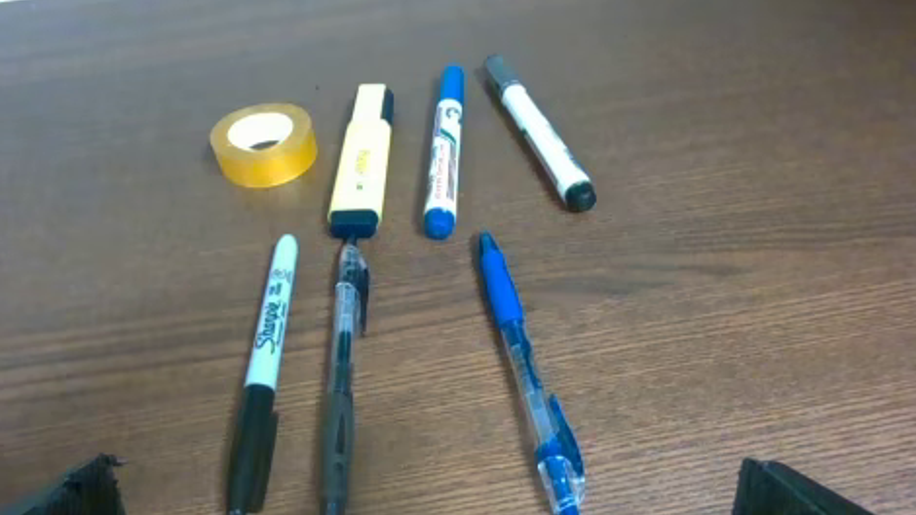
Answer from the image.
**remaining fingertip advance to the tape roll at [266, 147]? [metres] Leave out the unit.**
0.275

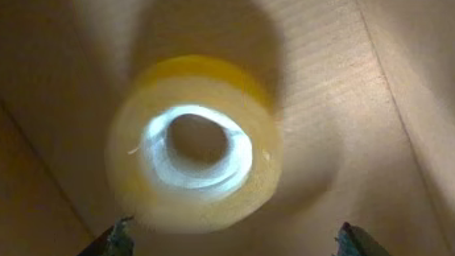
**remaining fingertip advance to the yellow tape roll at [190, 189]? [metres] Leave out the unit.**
0.053

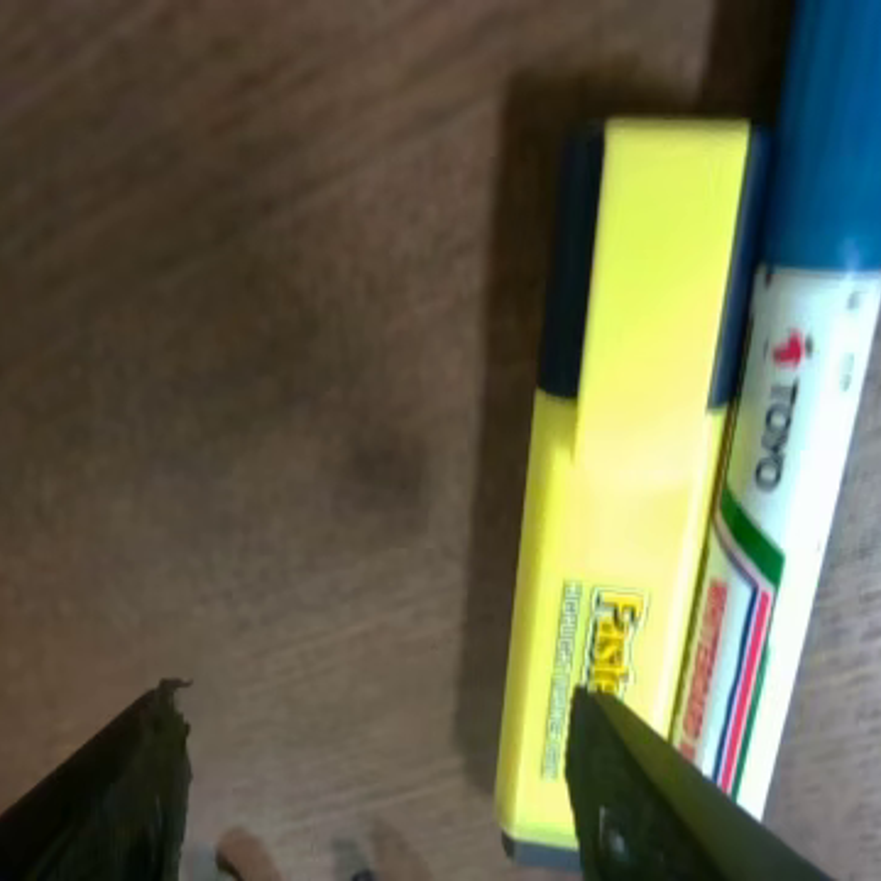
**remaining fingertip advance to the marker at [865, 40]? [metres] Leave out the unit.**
0.023

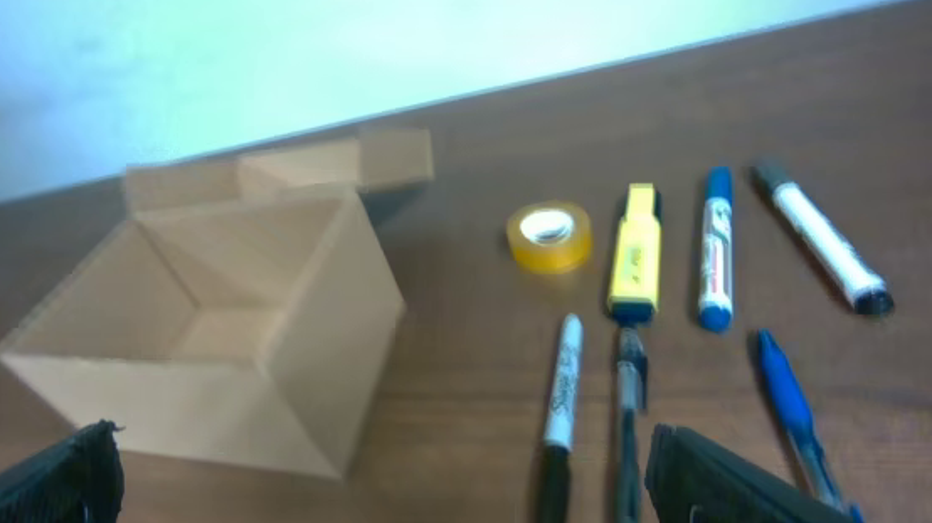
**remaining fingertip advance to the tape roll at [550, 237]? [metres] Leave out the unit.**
0.278

